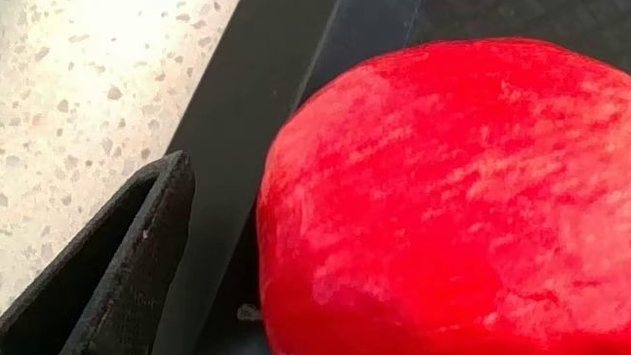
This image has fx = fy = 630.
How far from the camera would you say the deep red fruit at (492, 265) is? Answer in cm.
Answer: The deep red fruit at (492, 265) sits about 7.8cm away.
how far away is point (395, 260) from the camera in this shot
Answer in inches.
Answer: Maybe 3.2in.
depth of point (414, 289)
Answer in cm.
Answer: It's about 7.9cm away.
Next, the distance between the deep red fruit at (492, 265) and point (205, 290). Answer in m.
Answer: About 0.076m.
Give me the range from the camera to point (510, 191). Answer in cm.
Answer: I'd say 8.2cm.
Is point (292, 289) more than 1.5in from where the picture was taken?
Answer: Yes.
